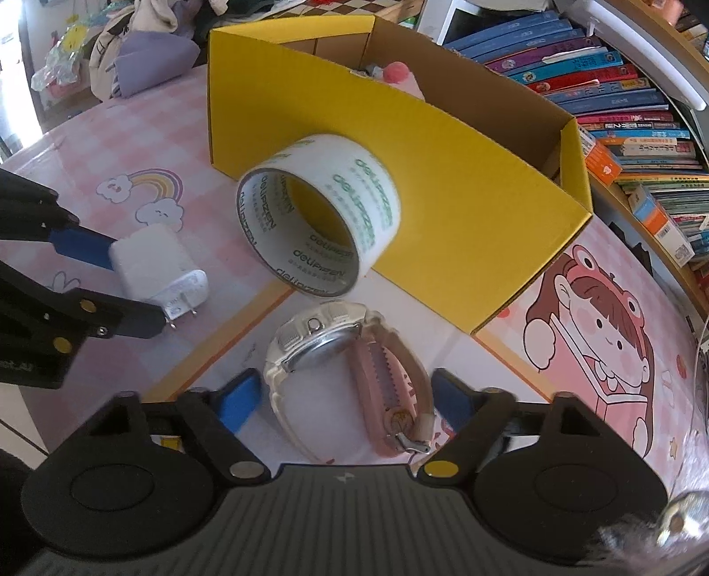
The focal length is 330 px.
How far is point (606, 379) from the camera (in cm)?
21.8
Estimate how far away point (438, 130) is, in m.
0.13
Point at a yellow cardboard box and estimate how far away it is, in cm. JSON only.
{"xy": [486, 219], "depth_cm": 14.5}
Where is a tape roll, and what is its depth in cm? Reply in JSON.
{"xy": [318, 228], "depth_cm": 21.6}
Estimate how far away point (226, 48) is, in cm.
15.2
